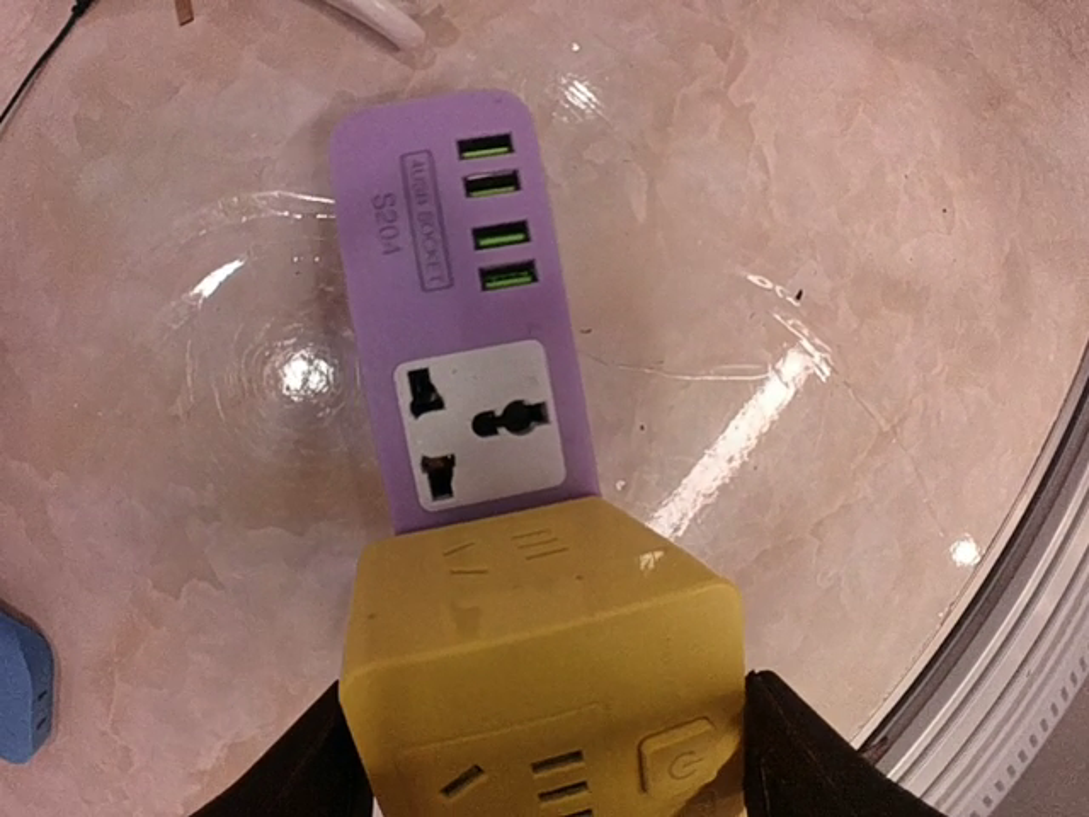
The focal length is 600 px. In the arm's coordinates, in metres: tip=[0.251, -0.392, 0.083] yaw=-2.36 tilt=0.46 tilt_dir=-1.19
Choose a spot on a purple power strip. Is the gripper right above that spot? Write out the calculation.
Purple power strip: at (429, 171)
Going straight down, the gripper lands at: (553, 707)
Offset right in the picture ≈ -0.018 m
Offset up in the picture ≈ 0.104 m
Picture right, in the arm's axes = (cos(yaw), sin(yaw)) = (cos(-2.36), sin(-2.36)) = (-0.710, -0.704)
Picture up, in the arm's axes = (-sin(yaw), cos(yaw)) = (0.704, -0.710)
Move = offset right × picture right + offset up × picture up = -0.018 × (-0.710, -0.704) + 0.104 × (0.704, -0.710) = (0.086, -0.061) m
New position = tip + move = (0.251, -0.392) + (0.086, -0.061) = (0.337, -0.453) m
Length of the move = √(0.086² + (-0.061)²) = 0.105 m
Lined up (within 0.02 m)? 0.105 ≥ 0.02, so no
